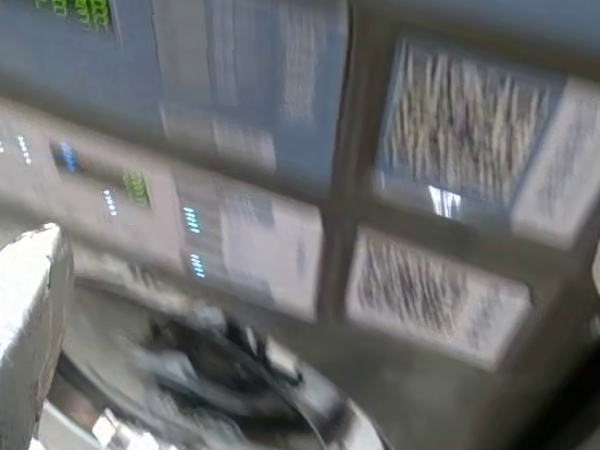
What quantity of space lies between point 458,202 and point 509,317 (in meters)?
0.099

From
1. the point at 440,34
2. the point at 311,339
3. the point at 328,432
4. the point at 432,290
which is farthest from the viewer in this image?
the point at 328,432

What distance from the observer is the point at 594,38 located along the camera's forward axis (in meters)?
0.264

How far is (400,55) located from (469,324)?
0.196 meters

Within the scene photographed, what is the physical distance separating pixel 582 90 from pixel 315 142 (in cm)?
12.6

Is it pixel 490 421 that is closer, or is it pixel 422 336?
pixel 422 336

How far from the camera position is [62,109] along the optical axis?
16.26 inches

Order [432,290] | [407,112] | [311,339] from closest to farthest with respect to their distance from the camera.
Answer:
[407,112] → [432,290] → [311,339]

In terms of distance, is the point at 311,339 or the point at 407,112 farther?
the point at 311,339

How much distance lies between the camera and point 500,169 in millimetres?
327

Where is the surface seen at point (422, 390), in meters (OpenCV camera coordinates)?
(0.089, 0.122, 0.515)

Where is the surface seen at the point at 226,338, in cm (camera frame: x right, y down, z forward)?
(-6.1, 9.4, 58.0)

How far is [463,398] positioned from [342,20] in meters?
0.311

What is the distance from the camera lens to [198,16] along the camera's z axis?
0.320 metres

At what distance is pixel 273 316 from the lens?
1.677ft

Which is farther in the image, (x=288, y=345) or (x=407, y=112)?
(x=288, y=345)

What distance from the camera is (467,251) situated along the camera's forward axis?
381 millimetres

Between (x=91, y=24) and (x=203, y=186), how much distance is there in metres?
0.110

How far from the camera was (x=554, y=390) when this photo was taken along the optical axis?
1.621 ft

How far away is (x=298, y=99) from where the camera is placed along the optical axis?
33.6 cm

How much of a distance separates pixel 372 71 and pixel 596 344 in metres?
0.249

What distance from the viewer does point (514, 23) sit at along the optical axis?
27.0 cm

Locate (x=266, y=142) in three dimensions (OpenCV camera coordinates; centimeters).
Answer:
(-1.8, -4.2, 36.7)
